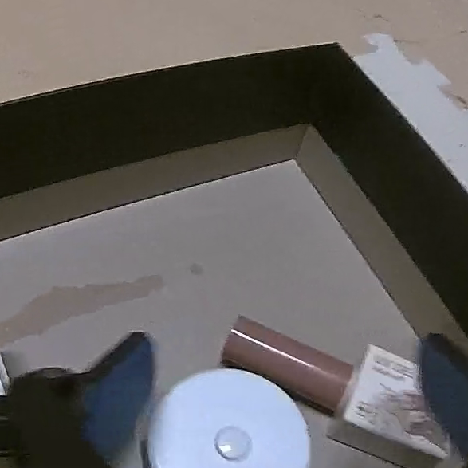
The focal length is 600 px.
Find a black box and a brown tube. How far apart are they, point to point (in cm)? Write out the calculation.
Black box: pixel (98, 112), depth ~ 19.5 cm
Brown tube: pixel (289, 360), depth ~ 19.5 cm
Offset in the image plane ~ 10.6 cm
Depth offset = 19.5 - 19.5 = 0.0 cm
Straight-line distance = sqrt(offset in the image plane**2 + depth offset**2) = sqrt(10.6**2 + 0.0**2) = 10.6 cm
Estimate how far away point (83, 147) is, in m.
0.203
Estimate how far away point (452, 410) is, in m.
0.115
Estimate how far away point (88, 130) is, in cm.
19.8
